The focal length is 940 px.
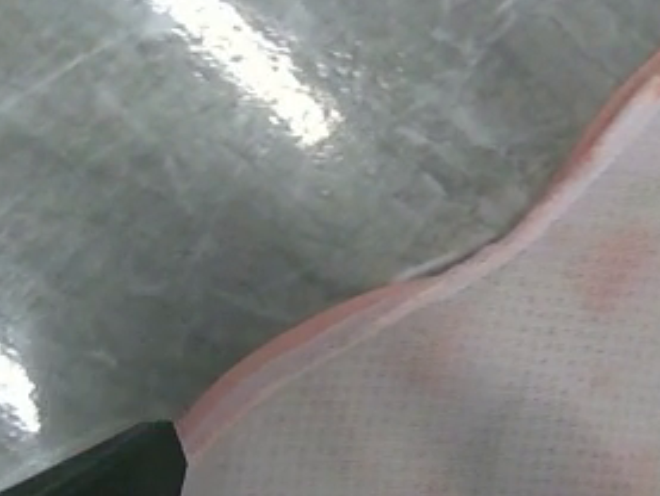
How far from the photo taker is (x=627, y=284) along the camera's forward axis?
0.664 ft

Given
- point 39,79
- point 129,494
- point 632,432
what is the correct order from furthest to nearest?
point 632,432
point 39,79
point 129,494

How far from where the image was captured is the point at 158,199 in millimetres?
189

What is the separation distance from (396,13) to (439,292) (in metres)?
0.057

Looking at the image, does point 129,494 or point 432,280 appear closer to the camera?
point 129,494

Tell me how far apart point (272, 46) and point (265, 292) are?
4.8 cm

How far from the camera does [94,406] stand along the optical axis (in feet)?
0.622

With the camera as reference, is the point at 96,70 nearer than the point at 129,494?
No

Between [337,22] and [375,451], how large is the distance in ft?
0.289

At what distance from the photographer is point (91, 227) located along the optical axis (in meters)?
0.188

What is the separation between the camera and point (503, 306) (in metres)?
0.199

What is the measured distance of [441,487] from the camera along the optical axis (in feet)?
0.655

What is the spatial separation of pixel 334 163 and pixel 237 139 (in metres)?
0.020

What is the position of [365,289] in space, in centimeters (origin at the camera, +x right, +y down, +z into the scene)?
(0.8, 0.9, 19.5)

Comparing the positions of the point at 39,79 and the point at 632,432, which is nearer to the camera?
the point at 39,79

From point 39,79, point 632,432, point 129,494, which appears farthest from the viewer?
point 632,432

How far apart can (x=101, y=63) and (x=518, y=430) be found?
0.113m

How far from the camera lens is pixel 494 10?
0.195m

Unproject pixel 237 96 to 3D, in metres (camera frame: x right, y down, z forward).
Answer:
(-0.017, -0.029, 0.189)

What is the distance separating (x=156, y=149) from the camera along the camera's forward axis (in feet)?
0.617

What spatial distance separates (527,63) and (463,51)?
14mm

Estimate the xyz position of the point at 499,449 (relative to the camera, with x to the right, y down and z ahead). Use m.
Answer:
(0.037, 0.044, 0.201)

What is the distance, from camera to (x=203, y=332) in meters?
0.192
